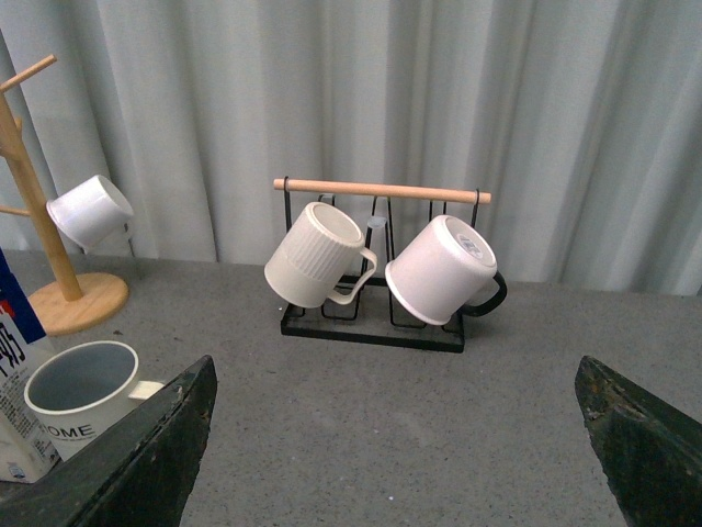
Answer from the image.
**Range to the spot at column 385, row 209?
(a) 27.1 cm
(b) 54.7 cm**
b

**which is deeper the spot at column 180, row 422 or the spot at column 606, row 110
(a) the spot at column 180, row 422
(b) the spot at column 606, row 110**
b

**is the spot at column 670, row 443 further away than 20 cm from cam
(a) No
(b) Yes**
a

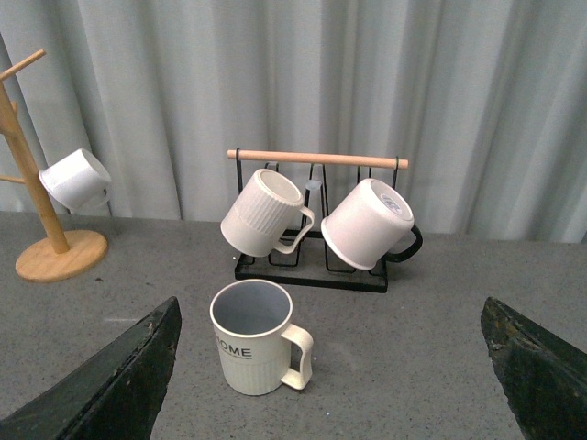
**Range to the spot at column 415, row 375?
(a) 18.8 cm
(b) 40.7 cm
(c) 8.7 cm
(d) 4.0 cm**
b

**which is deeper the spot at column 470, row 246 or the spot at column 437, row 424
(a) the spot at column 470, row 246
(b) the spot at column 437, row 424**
a

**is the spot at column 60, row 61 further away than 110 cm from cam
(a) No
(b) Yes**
a

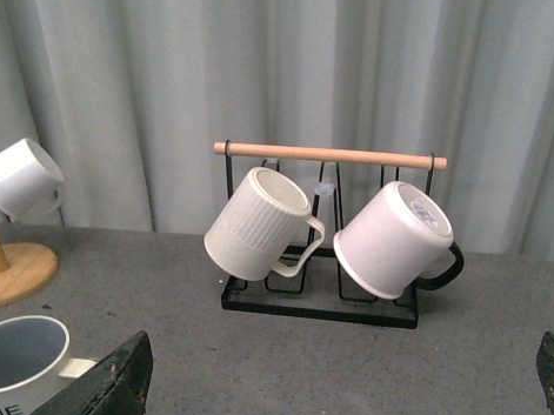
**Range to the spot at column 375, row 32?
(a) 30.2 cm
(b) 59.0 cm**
b

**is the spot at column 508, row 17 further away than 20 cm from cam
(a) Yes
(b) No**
a

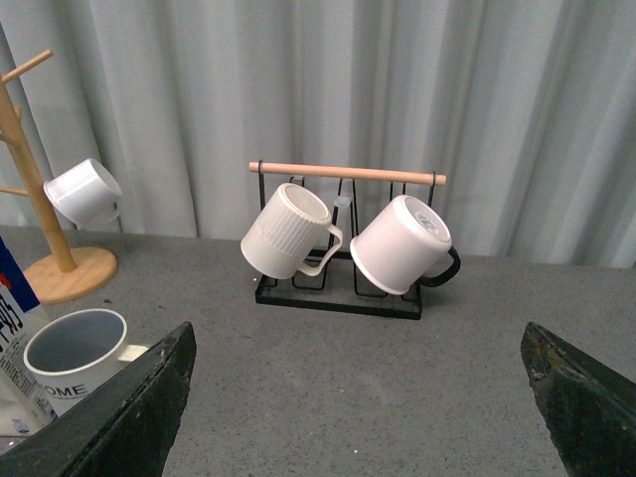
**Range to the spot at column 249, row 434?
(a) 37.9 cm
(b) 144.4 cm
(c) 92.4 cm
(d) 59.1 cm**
a

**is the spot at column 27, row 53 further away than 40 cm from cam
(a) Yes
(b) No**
a

